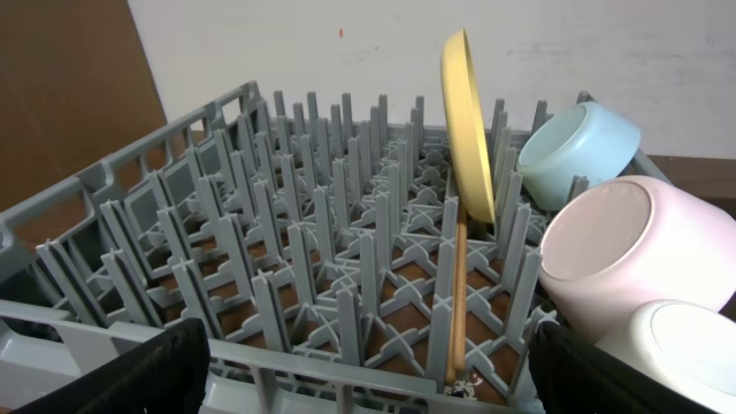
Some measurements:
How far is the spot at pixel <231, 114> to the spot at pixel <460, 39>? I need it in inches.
16.7 inches
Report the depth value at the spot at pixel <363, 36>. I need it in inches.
21.5 inches
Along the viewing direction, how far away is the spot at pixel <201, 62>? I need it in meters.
0.618 meters
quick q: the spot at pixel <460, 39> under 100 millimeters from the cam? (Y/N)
N
